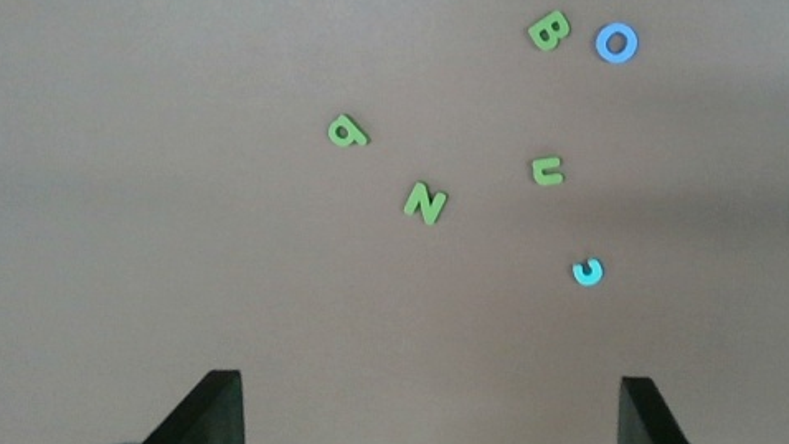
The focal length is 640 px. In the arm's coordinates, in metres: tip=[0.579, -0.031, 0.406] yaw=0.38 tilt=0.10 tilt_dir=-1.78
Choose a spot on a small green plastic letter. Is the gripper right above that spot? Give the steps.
Small green plastic letter: pixel (428, 207)
Going straight down, the gripper lands at: (486, 157)
Error right in the image ≈ -0.053 m
Error up in the image ≈ -0.044 m
Image right, in the arm's axes = (cos(yaw), sin(yaw)) = (cos(0.38), sin(0.38)) = (0.929, 0.371)
Image up, in the arm's axes = (-sin(yaw), cos(yaw)) = (-0.371, 0.929)
Move = error right × image right + error up × image up = -0.053 × (0.929, 0.371) + (-0.044) × (-0.371, 0.929) = (-0.033, -0.061) m
Goal = tip + move = (0.579, -0.031) + (-0.033, -0.061) = (0.546, -0.092) m
Length of the move = √((-0.033)² + (-0.061)²) = 0.069 m
Lined up (within 0.02 m)? 0.069 ≥ 0.02, so no
